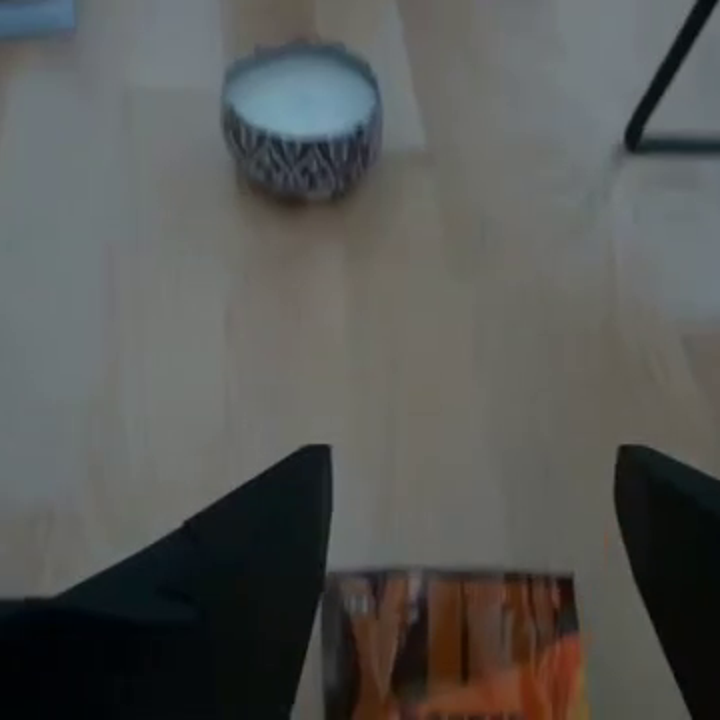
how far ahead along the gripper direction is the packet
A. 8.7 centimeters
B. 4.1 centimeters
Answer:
B. 4.1 centimeters
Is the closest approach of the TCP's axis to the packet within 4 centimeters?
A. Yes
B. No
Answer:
B. No
